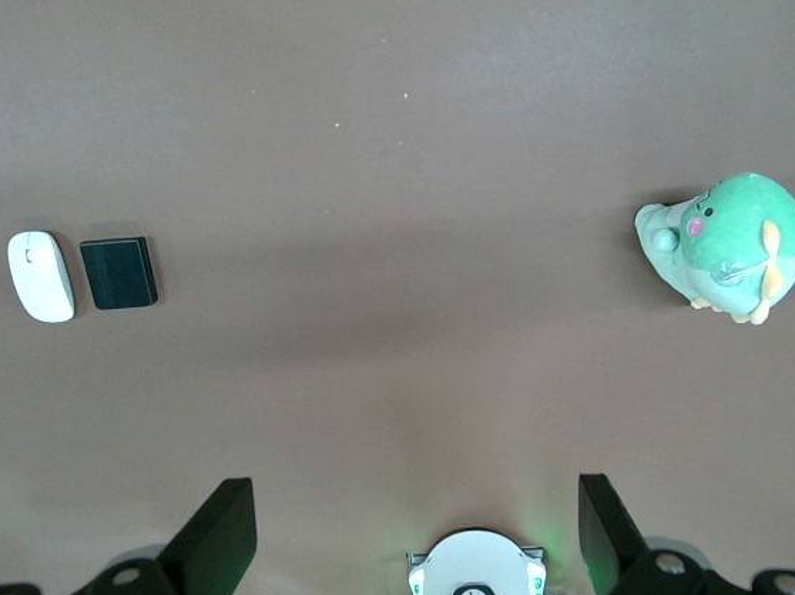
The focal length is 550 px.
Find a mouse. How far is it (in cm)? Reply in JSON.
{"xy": [33, 254], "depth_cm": 64.6}
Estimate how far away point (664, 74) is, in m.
0.584
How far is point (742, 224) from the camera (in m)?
0.457
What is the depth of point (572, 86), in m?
0.591
